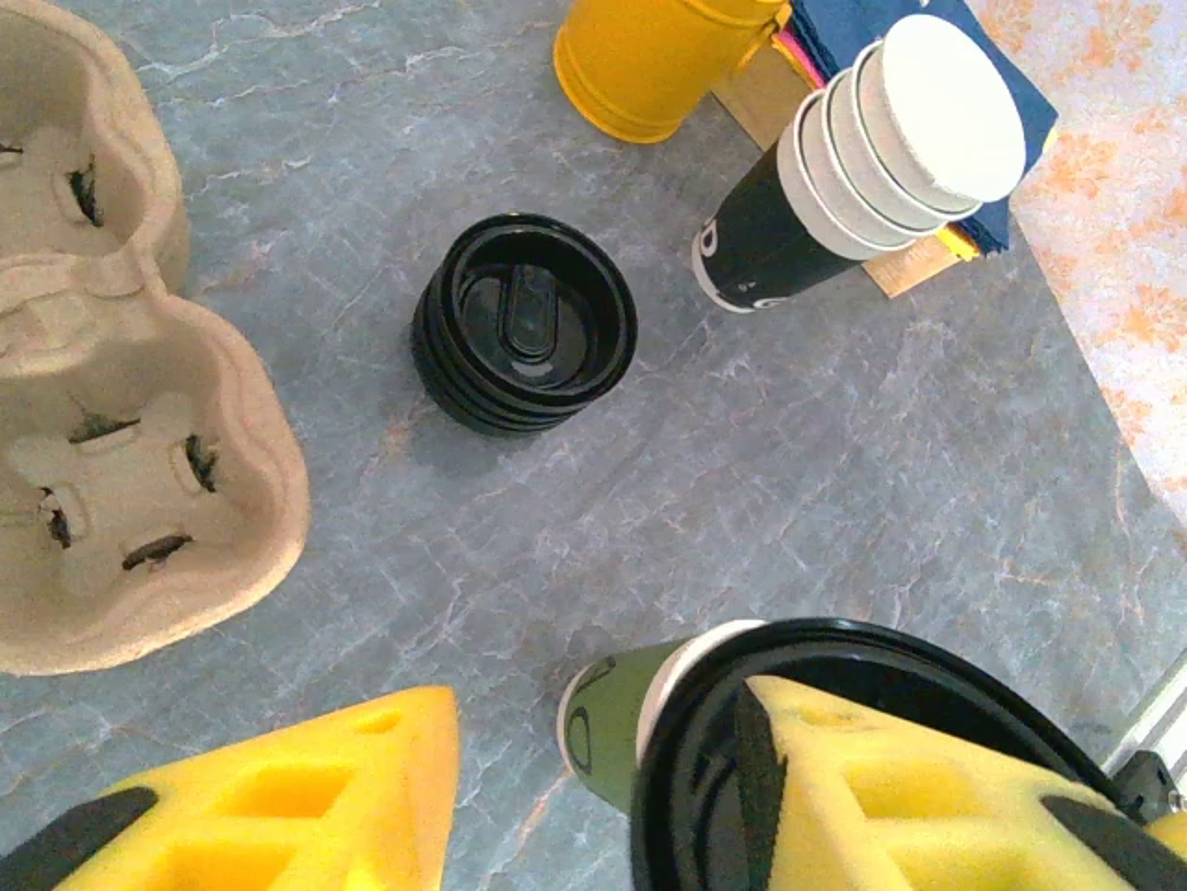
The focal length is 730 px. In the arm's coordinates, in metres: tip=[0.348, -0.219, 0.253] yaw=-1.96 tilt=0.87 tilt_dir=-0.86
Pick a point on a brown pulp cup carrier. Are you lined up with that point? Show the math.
Brown pulp cup carrier: pixel (154, 483)
Where the gripper would land if it went straight down: (326, 689)
Gap right in the image ≈ -0.069 m
Gap up in the image ≈ 0.070 m
Image right, in the arm's axes = (cos(yaw), sin(yaw)) = (cos(-1.96), sin(-1.96)) = (-0.379, -0.925)
Image up, in the arm's axes = (-sin(yaw), cos(yaw)) = (0.925, -0.379)
Move = gap right · image right + gap up · image up = -0.069 · (-0.379, -0.925) + 0.070 · (0.925, -0.379) = (0.091, 0.037) m
Goal = tip + move = (0.348, -0.219) + (0.091, 0.037) = (0.439, -0.182) m
Length of the move = √(0.091² + 0.037²) = 0.098 m
Lined up (within 0.02 m)? 0.098 ≥ 0.02, so no
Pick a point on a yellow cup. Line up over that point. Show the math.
Yellow cup: pixel (637, 64)
Where the gripper would land if it went straight down: (326, 689)
Gap right in the image ≈ 0.122 m
Gap up in the image ≈ 0.318 m
Image right, in the arm's axes = (cos(yaw), sin(yaw)) = (cos(-1.96), sin(-1.96)) = (-0.379, -0.925)
Image up, in the arm's axes = (-sin(yaw), cos(yaw)) = (0.925, -0.379)
Move = gap right · image right + gap up · image up = 0.122 · (-0.379, -0.925) + 0.318 · (0.925, -0.379) = (0.248, -0.233) m
Goal = tip + move = (0.348, -0.219) + (0.248, -0.233) = (0.596, -0.452) m
Length of the move = √(0.248² + (-0.233)²) = 0.340 m
Lined up to begin with (within 0.02 m)? 0.340 ≥ 0.02, so no
